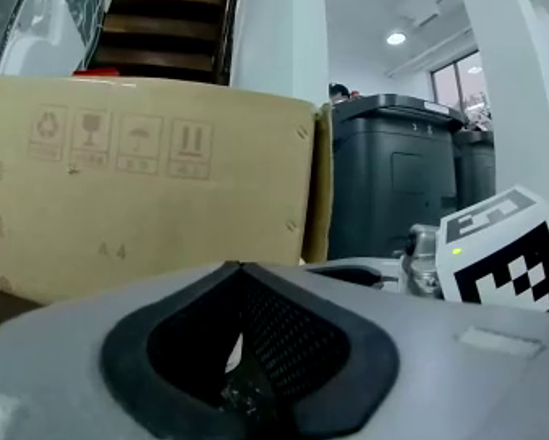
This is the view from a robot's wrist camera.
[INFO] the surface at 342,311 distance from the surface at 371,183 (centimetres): 71
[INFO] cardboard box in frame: Yes
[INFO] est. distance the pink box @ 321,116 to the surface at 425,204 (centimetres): Not visible
